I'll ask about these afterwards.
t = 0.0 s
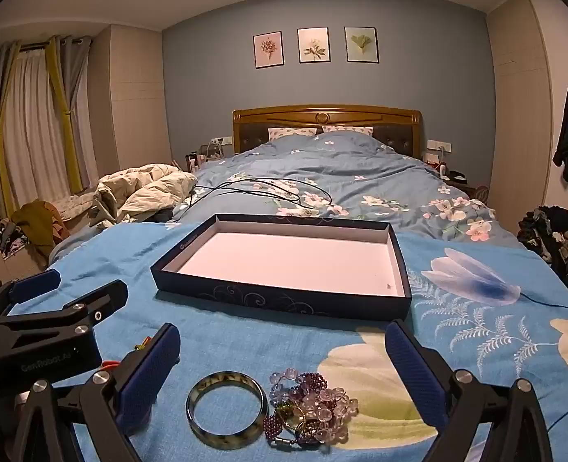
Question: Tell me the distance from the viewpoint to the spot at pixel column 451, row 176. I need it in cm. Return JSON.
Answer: {"result_cm": 195.0}

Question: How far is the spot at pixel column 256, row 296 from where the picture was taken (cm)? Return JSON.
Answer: {"result_cm": 24.9}

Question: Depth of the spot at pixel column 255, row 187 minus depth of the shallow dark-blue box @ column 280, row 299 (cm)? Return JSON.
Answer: {"result_cm": 59.1}

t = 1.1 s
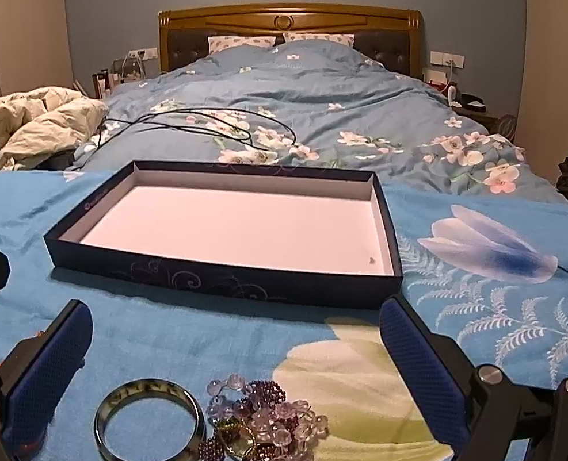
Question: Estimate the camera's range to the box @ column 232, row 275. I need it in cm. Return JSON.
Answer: {"result_cm": 24.8}

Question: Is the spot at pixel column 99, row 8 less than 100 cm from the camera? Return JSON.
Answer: {"result": false}

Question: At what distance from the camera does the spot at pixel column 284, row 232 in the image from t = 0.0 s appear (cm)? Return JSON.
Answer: {"result_cm": 41.2}

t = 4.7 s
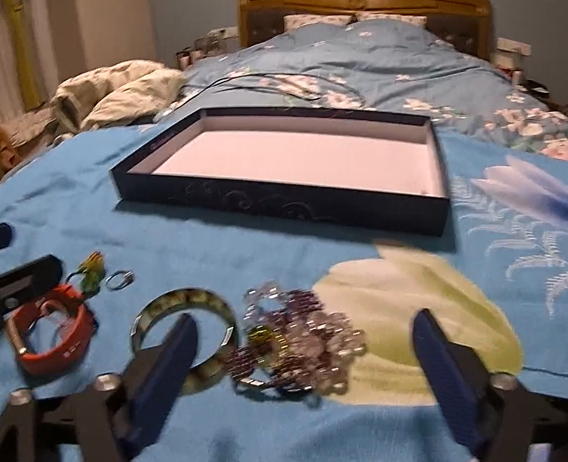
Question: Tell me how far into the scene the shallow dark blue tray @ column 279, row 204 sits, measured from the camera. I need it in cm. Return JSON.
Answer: {"result_cm": 24.4}

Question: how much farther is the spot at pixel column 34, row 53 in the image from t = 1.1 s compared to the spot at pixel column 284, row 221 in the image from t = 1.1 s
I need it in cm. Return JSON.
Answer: {"result_cm": 157.3}

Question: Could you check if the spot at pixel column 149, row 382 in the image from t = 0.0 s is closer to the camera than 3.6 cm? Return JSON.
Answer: {"result": false}

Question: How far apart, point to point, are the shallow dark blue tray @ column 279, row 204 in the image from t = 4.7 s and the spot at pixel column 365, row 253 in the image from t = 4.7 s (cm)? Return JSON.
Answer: {"result_cm": 7.4}

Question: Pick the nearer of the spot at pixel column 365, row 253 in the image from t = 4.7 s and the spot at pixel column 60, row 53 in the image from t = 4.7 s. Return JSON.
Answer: {"result": "spot at pixel column 365, row 253 in the image from t = 4.7 s"}

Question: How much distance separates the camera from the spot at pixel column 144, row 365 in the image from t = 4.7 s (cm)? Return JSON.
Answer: {"result_cm": 8.1}

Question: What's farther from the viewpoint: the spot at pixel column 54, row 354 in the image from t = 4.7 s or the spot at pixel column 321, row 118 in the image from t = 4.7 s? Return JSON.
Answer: {"result": "spot at pixel column 321, row 118 in the image from t = 4.7 s"}

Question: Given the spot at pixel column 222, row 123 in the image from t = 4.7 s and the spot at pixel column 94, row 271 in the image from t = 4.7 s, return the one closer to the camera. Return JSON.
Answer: {"result": "spot at pixel column 94, row 271 in the image from t = 4.7 s"}

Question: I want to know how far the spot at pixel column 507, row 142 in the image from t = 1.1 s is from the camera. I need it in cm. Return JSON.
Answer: {"result_cm": 77.9}

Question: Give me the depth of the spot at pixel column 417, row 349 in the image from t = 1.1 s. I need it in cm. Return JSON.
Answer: {"result_cm": 9.1}

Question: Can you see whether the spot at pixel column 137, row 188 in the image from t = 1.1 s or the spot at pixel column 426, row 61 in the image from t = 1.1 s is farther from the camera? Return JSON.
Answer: {"result": "spot at pixel column 426, row 61 in the image from t = 1.1 s"}

